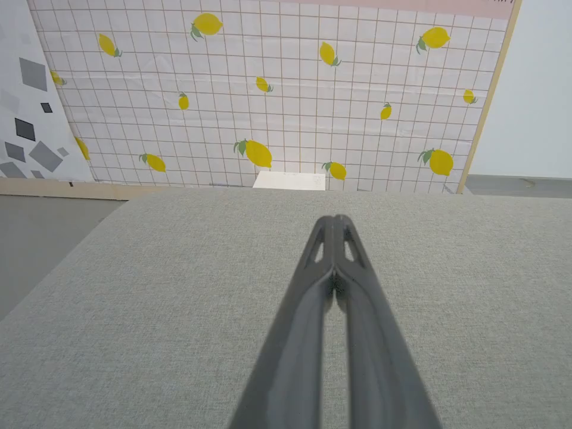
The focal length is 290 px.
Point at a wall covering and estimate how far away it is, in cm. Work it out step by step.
Pixel: (218, 90)
Endpoints: (60, 96), (486, 96)
Size in the image = 486 - 60 = 426 px
Real size ≈ 126.7 cm
Distance from the camera = focal length · real size / size in the image = 290 · 126.7 / 426 = 86.3 cm
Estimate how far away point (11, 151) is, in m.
0.949
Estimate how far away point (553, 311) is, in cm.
26.8
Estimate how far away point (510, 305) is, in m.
0.272
